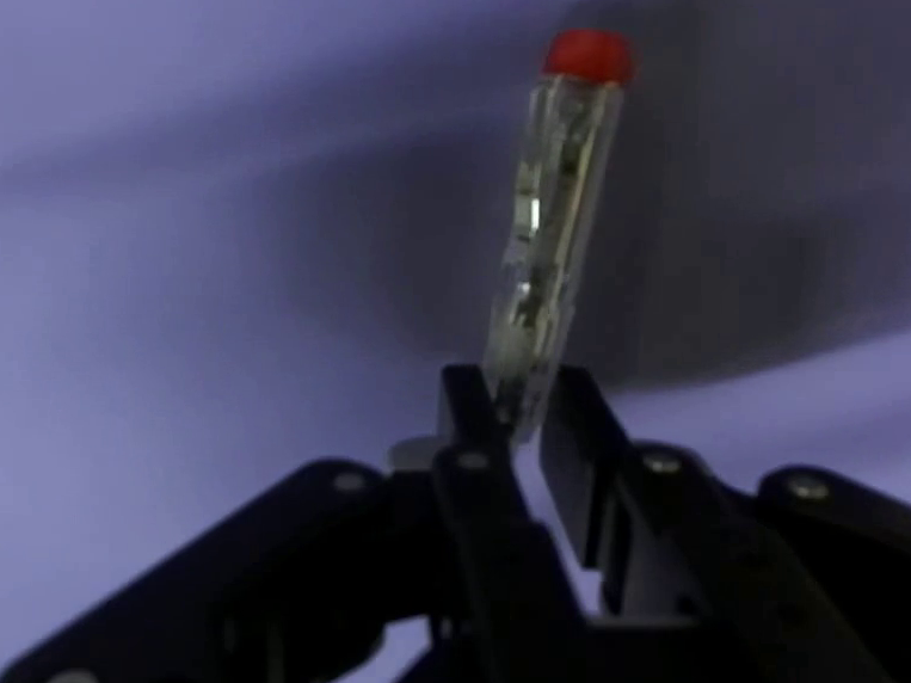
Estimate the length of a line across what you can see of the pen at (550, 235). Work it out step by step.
Physical span ~ 1.5 cm
Edge pixels: (511, 226), (588, 245)
Span in the image = sqrt((588 - 511)**2 + (245 - 226)**2) = 79 px
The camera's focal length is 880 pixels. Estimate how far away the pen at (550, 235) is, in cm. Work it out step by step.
Depth = focal length * physical span / span in the image = 880 * 1.5 / 79 = 16.7 cm
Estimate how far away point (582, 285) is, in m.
0.18
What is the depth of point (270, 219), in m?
0.18
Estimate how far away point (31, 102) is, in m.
0.17
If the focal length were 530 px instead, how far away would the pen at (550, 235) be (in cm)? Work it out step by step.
Depth = focal length * physical span / span in the image = 530 * 1.5 / 79 = 10.1 cm
